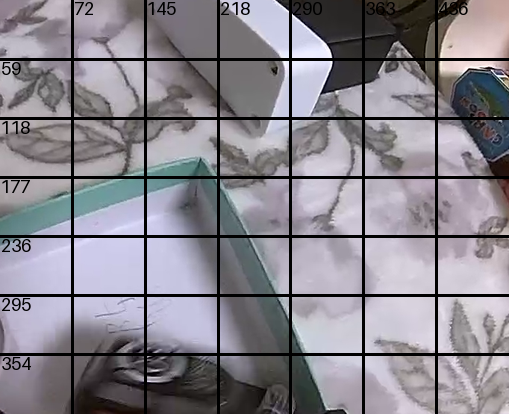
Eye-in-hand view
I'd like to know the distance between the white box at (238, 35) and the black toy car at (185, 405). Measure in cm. ~15.2 cm
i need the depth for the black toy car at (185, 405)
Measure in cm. ~12.7 cm
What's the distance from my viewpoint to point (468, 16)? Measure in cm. ~24.6 cm
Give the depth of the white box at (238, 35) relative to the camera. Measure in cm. ~19.5 cm
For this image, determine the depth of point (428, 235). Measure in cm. ~21.0 cm
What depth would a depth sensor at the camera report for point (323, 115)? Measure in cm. ~23.4 cm
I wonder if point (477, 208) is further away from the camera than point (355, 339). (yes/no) Yes
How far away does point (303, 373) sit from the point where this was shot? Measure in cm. ~14.3 cm
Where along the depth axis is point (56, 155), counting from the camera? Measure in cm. ~19.7 cm
